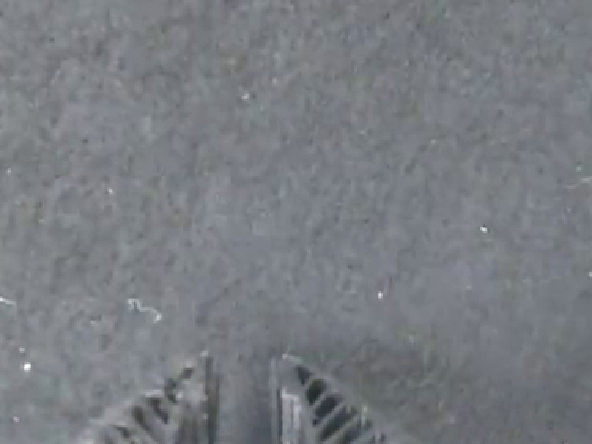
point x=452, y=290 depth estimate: 13.7 centimetres
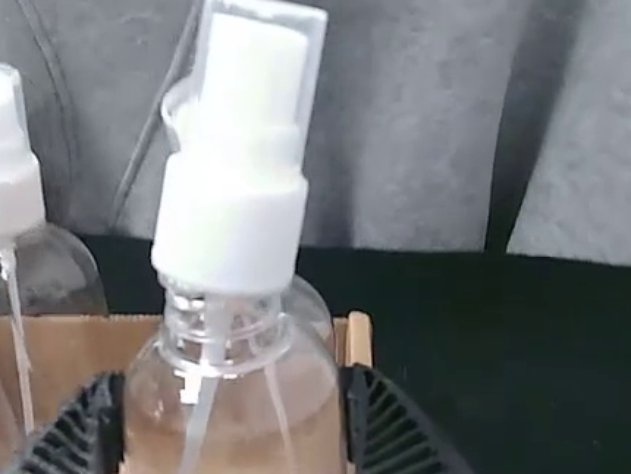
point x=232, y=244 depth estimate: 9.7 centimetres
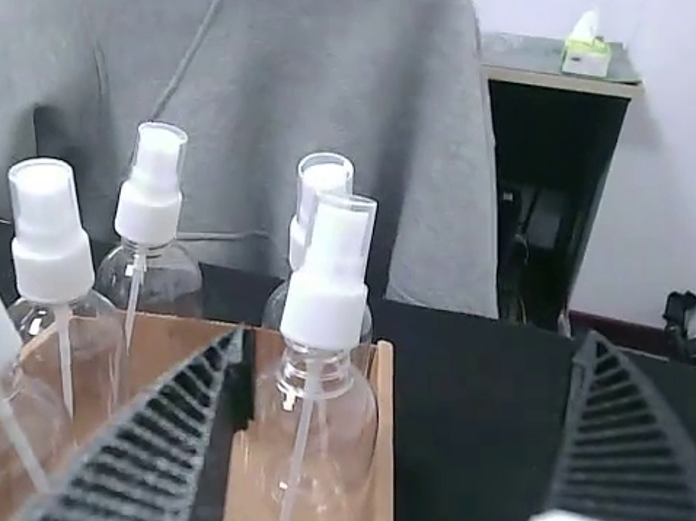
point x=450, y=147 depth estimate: 55.4 centimetres
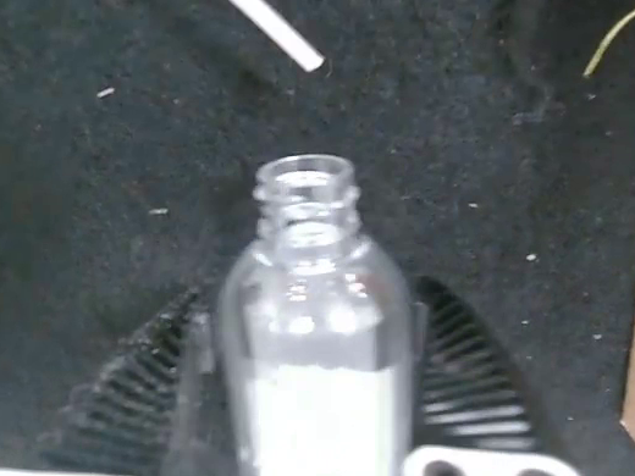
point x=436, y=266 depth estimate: 14.5 centimetres
